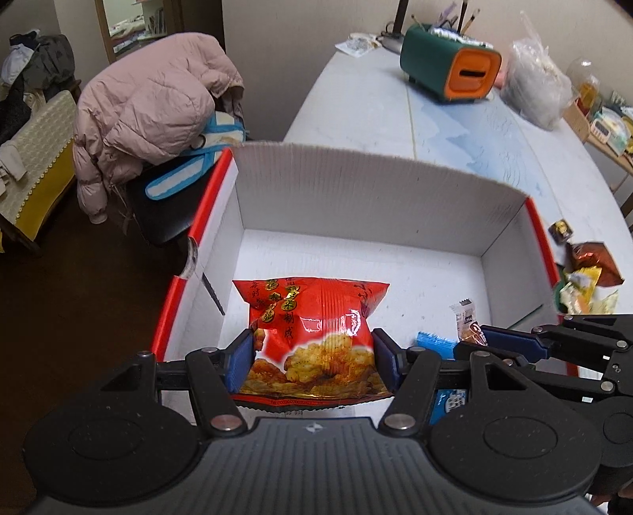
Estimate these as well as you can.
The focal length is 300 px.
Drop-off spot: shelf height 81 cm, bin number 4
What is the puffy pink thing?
It is a padded jacket.

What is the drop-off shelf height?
The drop-off shelf height is 81 cm.

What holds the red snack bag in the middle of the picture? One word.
Gripper

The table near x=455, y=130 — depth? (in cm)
46.0 cm.

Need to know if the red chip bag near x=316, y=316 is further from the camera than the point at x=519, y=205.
No.

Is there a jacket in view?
Yes, a jacket is in view.

